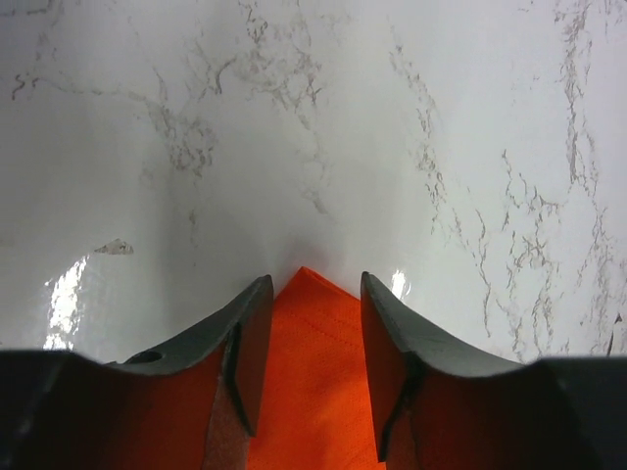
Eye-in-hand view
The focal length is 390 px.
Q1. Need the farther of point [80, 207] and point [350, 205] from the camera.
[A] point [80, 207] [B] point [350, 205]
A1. B

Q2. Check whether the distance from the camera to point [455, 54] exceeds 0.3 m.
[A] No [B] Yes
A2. A

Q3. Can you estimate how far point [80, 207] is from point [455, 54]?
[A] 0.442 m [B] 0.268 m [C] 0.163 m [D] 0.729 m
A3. C

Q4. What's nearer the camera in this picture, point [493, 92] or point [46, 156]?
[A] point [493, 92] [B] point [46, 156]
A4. B

